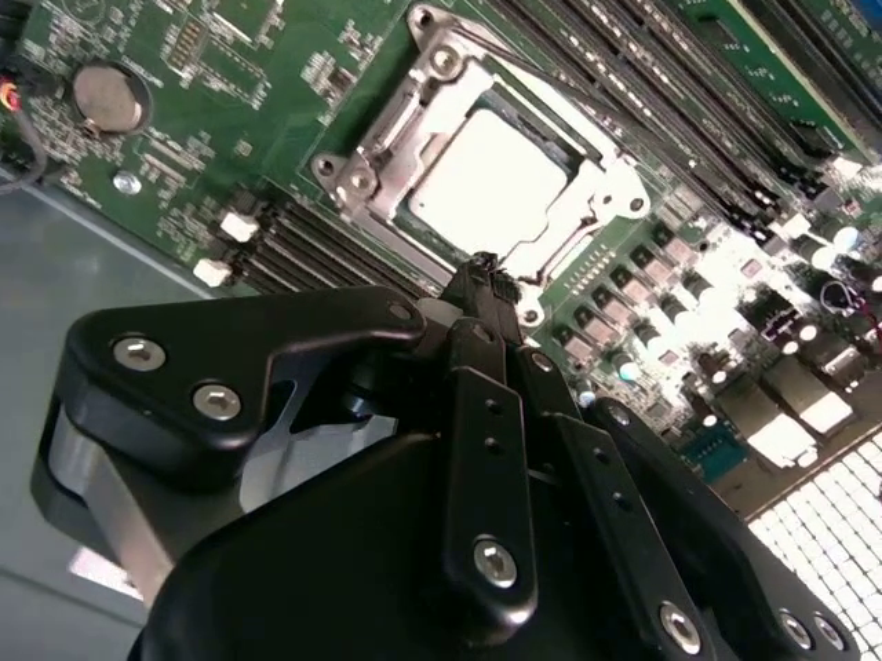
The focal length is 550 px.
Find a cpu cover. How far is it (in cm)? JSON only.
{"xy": [597, 193], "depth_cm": 18.4}
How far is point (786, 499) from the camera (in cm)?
21.1
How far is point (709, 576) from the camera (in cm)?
9.0
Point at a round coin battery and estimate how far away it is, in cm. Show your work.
Pixel: (106, 92)
Endpoints: (79, 114), (143, 82)
Span in pixels = sqrt((143 - 79)**2 + (114 - 82)**2) = 72 px
Actual span ~ 2.3 cm
Distance = focal length * actual span / span in pixels = 550 * 2.3 / 72 = 17.6 cm
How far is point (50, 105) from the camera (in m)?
0.176
